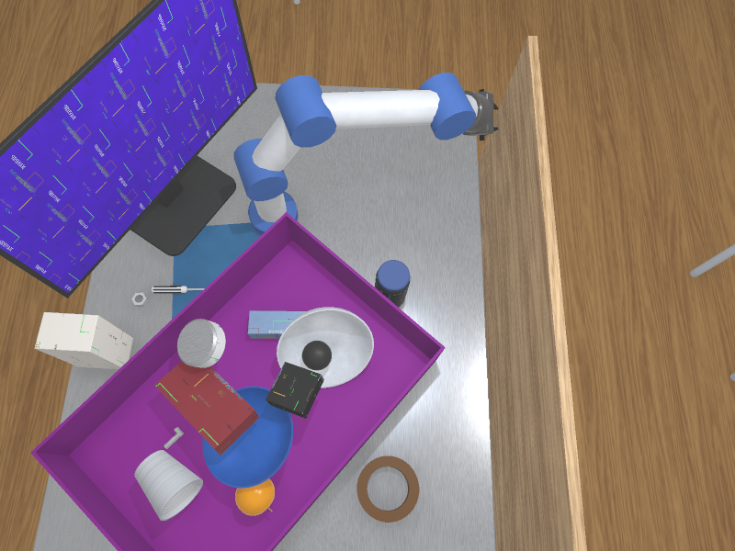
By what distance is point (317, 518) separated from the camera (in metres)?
1.015

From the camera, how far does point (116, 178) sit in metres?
0.994

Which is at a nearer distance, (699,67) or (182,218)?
(182,218)

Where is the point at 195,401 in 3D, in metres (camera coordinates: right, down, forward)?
(-0.302, 0.221, 0.983)

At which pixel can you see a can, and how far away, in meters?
[201,343], 0.988 meters

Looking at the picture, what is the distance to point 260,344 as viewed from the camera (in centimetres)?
111.9

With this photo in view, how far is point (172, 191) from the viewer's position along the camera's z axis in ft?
3.901

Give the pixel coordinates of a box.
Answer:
[84,341]

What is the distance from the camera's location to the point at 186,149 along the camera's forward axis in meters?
1.133

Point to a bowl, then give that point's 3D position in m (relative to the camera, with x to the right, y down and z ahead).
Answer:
[336,335], at (-0.060, 0.117, 1.088)

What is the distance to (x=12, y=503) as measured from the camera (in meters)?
1.709

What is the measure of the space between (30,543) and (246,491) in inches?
45.36

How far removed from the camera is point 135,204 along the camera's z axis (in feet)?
3.559

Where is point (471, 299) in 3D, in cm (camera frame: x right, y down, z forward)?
(21.7, 5.1, 116.6)

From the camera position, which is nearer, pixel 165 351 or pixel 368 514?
pixel 368 514

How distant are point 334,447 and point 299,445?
6.7cm

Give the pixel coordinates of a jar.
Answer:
(393, 281)

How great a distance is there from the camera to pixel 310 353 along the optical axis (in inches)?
41.03

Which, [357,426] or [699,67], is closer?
[357,426]

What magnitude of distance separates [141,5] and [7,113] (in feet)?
2.316

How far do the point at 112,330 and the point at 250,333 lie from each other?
0.247 metres
